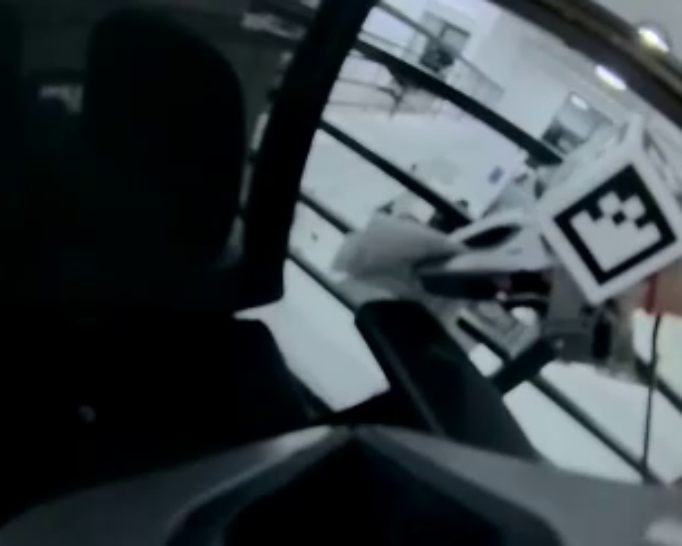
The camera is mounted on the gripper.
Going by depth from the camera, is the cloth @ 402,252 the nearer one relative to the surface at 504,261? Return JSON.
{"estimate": false}
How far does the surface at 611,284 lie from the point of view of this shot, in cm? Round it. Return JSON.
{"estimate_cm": 16}
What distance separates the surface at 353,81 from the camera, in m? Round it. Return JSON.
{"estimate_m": 2.53}
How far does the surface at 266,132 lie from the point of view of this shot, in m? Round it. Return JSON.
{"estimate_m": 0.29}
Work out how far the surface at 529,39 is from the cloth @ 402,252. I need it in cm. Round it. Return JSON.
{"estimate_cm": 606}
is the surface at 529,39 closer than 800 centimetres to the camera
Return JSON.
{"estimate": true}
